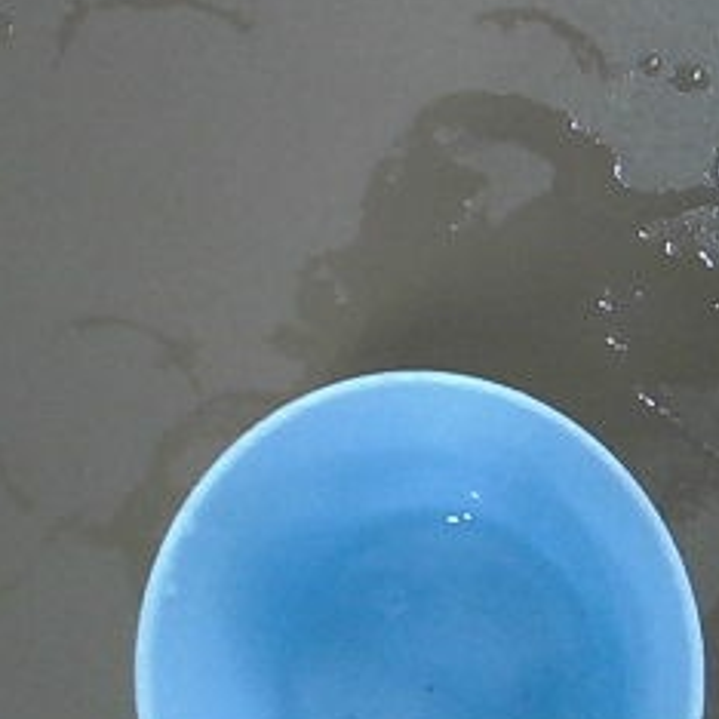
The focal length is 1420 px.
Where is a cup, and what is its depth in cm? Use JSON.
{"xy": [419, 640], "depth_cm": 26.3}
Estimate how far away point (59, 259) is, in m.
0.309
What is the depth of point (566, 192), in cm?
30.2
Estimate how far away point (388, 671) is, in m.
0.262
